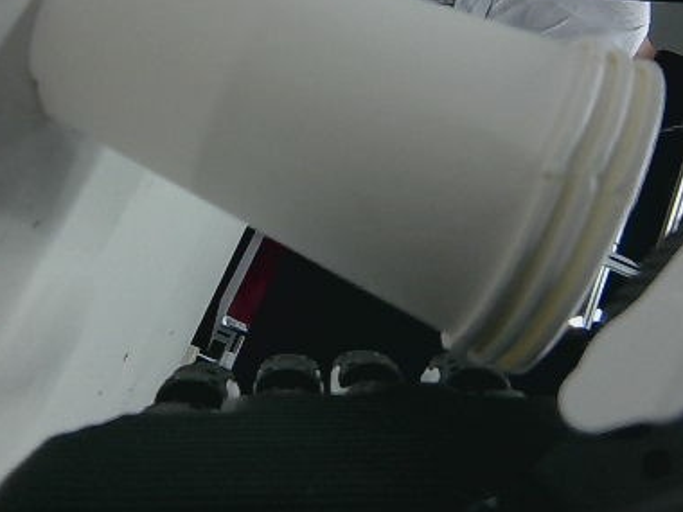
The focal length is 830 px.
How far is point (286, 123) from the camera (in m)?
0.160
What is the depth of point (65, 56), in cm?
17.8
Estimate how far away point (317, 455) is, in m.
0.093
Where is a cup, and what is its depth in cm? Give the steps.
Pixel: (311, 139)
Edges: (42, 4), (616, 233)
Size in the image = √((616 − 42)² + (233 − 4)²) = 618 px
Real size ≈ 12.3 cm
Distance = focal length × real size ÷ size in the image = 830 × 12.3 ÷ 618 = 16.5 cm
